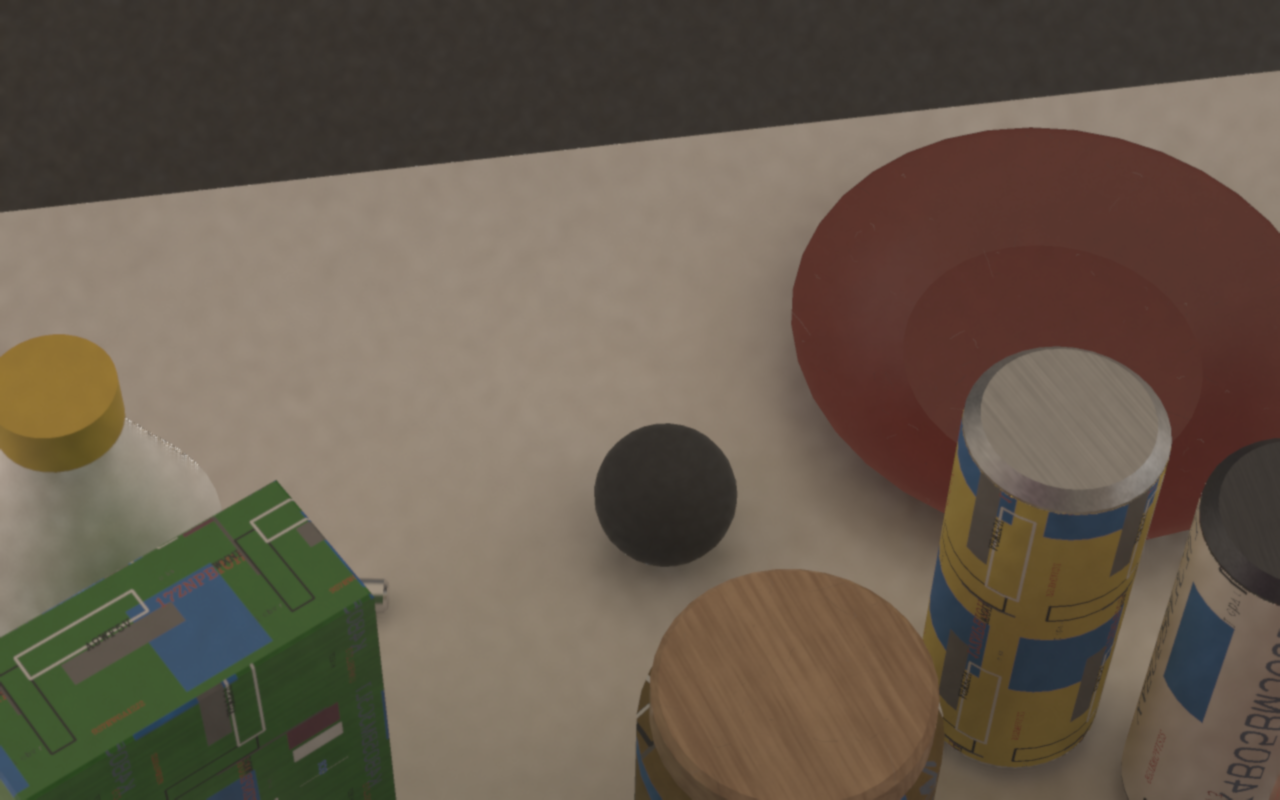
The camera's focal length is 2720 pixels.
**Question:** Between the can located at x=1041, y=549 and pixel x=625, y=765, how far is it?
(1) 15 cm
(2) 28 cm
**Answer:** 1

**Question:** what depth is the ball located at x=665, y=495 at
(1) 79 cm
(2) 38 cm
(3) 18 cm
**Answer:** 1

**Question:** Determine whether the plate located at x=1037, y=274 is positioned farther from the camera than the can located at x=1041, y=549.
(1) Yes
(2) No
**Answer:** 1

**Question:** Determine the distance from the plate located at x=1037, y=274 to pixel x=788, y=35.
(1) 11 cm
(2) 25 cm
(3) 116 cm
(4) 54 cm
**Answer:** 4

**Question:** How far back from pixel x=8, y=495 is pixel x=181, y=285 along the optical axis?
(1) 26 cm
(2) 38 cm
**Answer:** 1

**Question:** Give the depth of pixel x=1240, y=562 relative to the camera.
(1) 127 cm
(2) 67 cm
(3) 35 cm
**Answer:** 2

